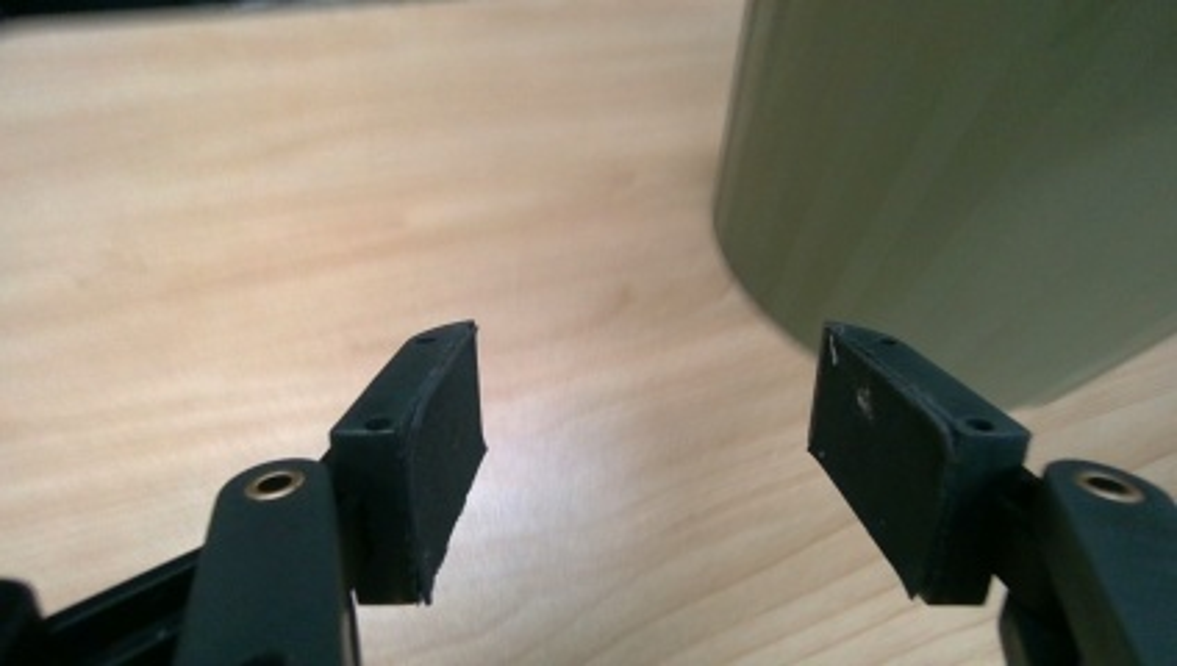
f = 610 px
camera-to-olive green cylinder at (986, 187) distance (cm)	13.8
